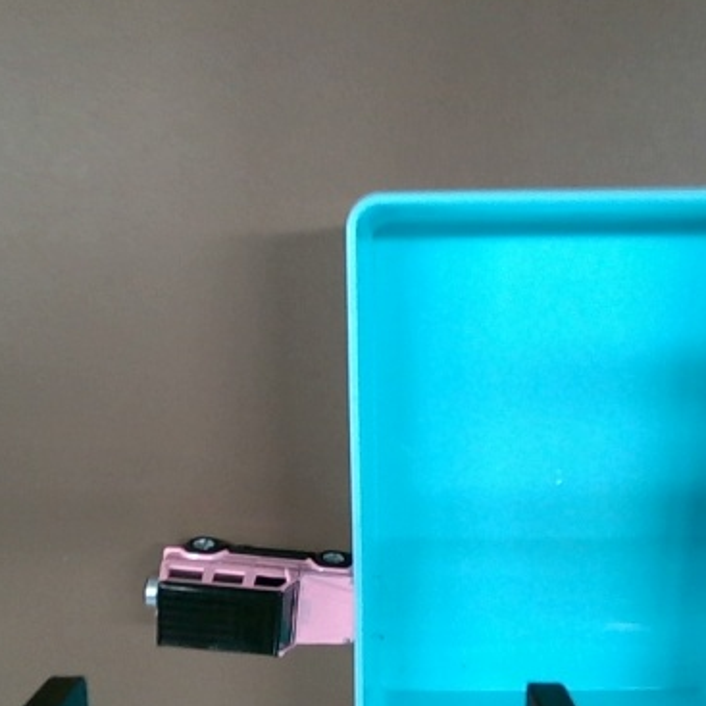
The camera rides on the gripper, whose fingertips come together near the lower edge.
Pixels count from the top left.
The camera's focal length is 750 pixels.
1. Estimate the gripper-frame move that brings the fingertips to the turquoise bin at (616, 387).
6.0 inches right; 2.0 inches up; 9.9 inches forward
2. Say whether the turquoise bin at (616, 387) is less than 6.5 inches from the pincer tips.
no
